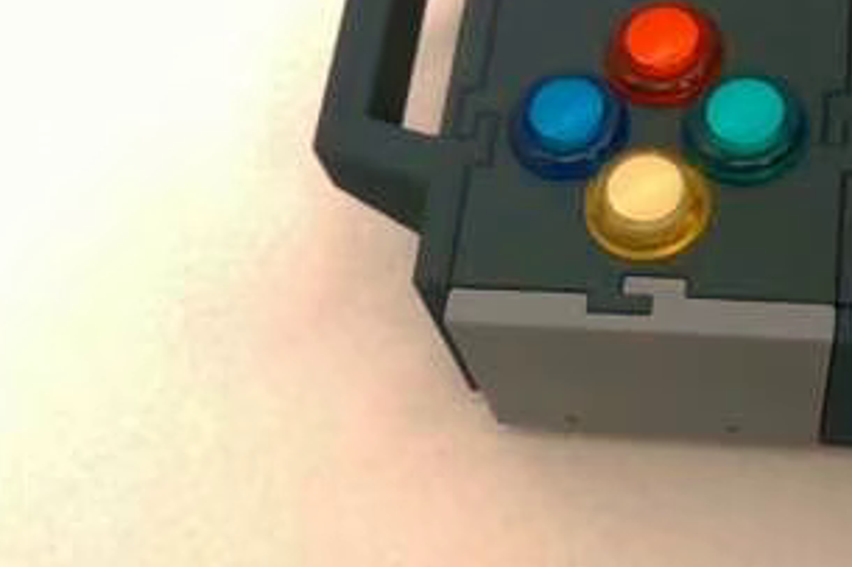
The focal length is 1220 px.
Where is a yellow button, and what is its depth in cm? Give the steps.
Position in the image: (646, 196)
Endpoints: (588, 205), (710, 205)
Apparent span = 710 − 588 = 122 px
Real span ≈ 3.2 cm
Depth = focal length × real span ÷ apparent span = 1220 × 3.2 ÷ 122 = 32.0 cm
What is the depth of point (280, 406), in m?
0.42
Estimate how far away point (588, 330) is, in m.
0.31
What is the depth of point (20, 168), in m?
0.47
